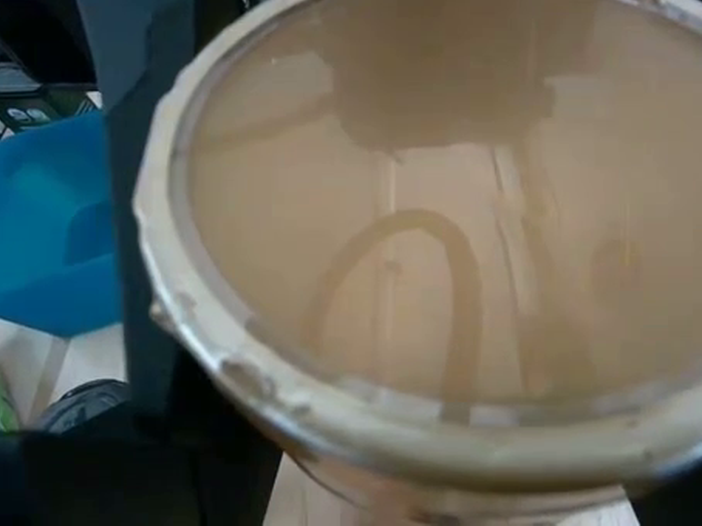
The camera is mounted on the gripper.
### If I wanted my jaws lined up with the lid at 589,172, how far would I slide sideways?
Right 1.3 cm.

### Which one, up or down in the camera frame, makes the tool point straight at the lid at 589,172?
Up.

